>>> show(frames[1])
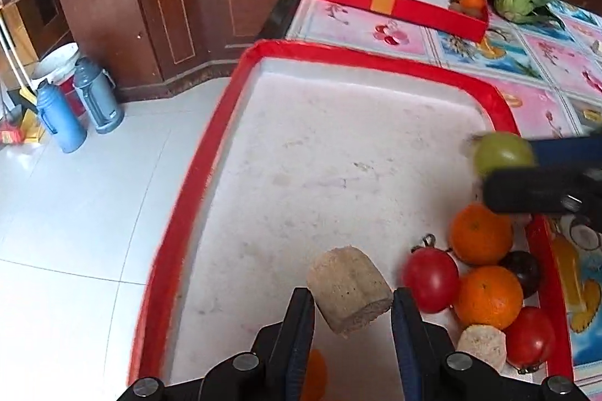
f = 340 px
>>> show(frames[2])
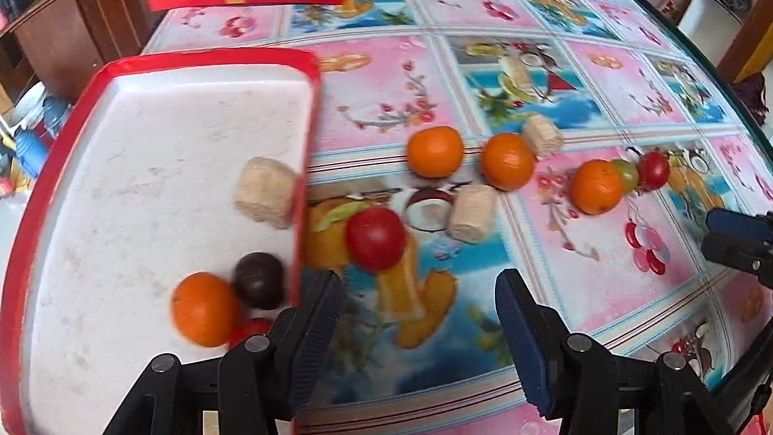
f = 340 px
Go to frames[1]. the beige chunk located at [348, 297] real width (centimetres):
2.4
